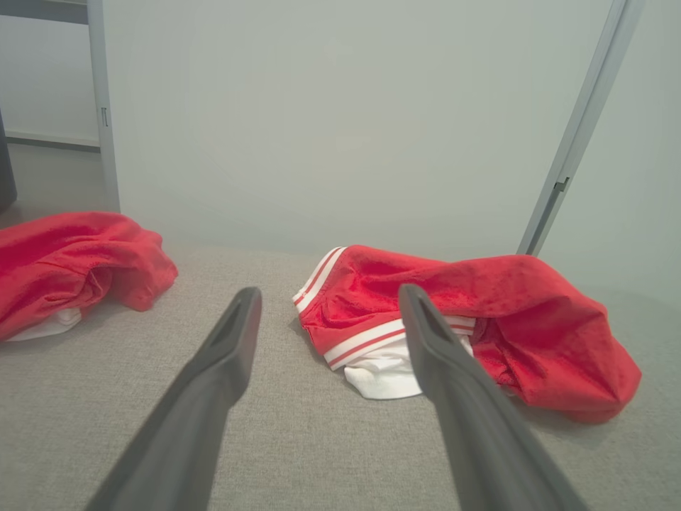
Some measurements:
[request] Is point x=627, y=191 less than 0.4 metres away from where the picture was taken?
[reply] nope
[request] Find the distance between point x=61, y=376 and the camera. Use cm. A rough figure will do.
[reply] Depth: 24 centimetres.
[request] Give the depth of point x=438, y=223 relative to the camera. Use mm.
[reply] 818 millimetres, roughly.
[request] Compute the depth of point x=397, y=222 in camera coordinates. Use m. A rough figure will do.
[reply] Looks like 0.81 metres.
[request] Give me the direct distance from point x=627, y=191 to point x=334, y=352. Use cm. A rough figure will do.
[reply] That's roughly 90 centimetres.
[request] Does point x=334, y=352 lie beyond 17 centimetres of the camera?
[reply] yep
